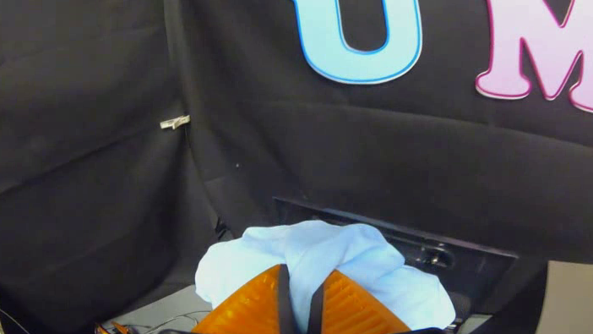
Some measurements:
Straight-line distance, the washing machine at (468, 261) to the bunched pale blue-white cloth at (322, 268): 26 centimeters.
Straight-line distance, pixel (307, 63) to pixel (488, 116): 43 centimeters.
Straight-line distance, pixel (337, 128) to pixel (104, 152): 71 centimeters.
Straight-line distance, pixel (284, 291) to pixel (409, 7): 57 centimeters.
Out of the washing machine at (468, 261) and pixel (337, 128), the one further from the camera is pixel (337, 128).
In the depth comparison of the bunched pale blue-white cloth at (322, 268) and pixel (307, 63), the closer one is the bunched pale blue-white cloth at (322, 268).
